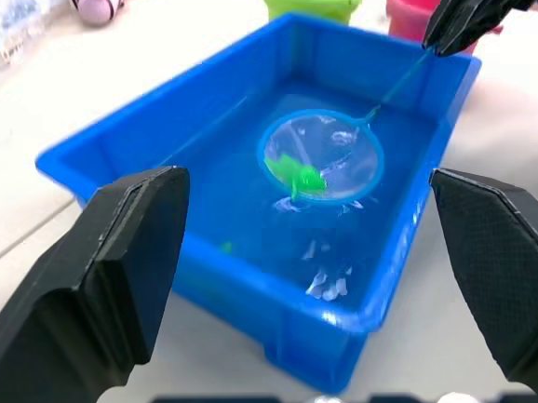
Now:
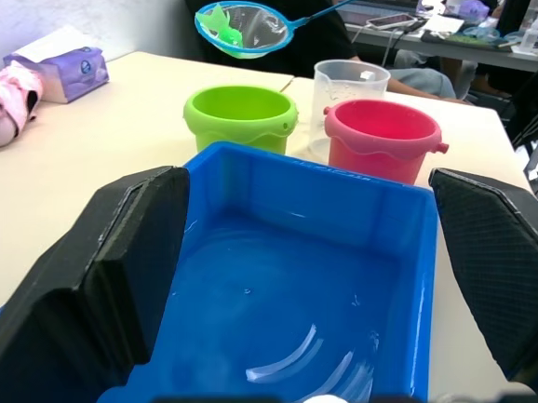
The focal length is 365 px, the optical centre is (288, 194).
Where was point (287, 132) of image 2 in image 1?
[351, 8]
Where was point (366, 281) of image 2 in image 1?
[408, 140]
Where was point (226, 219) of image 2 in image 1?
[291, 86]
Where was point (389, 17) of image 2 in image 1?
out of view
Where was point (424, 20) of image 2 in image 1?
out of view
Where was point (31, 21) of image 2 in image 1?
out of view
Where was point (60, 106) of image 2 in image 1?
out of view
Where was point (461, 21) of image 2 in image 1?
out of view
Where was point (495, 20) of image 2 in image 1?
out of view
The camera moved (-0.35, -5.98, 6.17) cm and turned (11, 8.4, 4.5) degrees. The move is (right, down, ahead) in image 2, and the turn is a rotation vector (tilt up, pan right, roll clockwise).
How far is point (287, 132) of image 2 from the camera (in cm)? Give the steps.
Same point in image 1: (351, 8)
Lens distortion: small
Without the rotation = (351, 8) rotated by (-11, -8.4, -4.5) degrees = (283, 89)
Shift in y = 89 - 132 = -43 px
Pixels from centre = 89 - 194 = -105 px
Depth = (focal length * move down - pixels from centre * move ahead) / shift = (365 * (-5.98) - (-105) * 6.17) / (-43) = (-2182.7 - (-647.85)) / (-43) = -1534.85 / (-43) = 35.7 cm
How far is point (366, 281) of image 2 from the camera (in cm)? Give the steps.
Same point in image 1: (408, 140)
Lens distortion: small
Without the rotation = (408, 140) rotated by (-11, -8.4, -4.5) degrees = (348, 204)
Shift in y = 204 - 281 = -77 px
Pixels from centre = 204 - 194 = 10 px
Depth = (focal length * move down - pixels from centre * move ahead) / shift = (365 * (-5.98) - 10 * 6.17) / (-77) = (-2182.7 - 61.7) / (-77) = -2244.4 / (-77) = 29.1 cm
